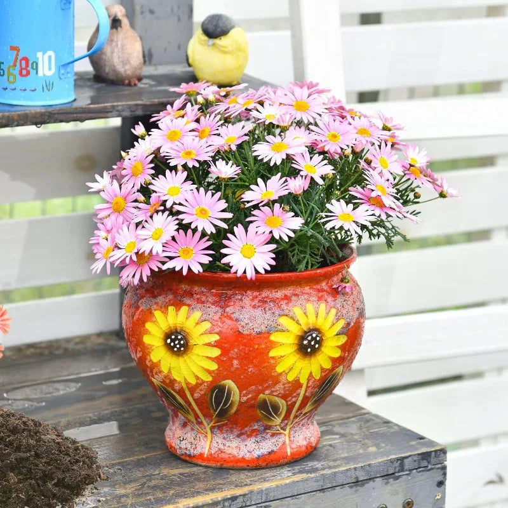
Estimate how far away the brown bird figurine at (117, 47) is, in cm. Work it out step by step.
Opposite edges: (113, 4), (125, 85)
Physical size ≈ 7.6 cm
Apparent size = √((125 − 113)² + (85 − 4)²) = 82 px
Focal length ≈ 1860 px
Depth = focal length × physical size ÷ apparent size = 1860 × 7.6 ÷ 82 = 172.4 cm
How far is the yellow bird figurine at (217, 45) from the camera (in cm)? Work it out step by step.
Opposite edges: (219, 13), (219, 86)
Physical size ≈ 6.7 cm
Apparent size = 86 − 13 = 73 px
Depth = focal length × physical size ÷ apparent size = 1860 × 6.7 ÷ 73 = 170.7 cm
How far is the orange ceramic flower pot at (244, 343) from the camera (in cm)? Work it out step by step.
Opposite edges: (122, 327), (364, 327)
Physical size ≈ 19.8 cm
Apparent size = 364 − 122 = 242 px
Depth = focal length × physical size ÷ apparent size = 1860 × 19.8 ÷ 242 = 152.2 cm
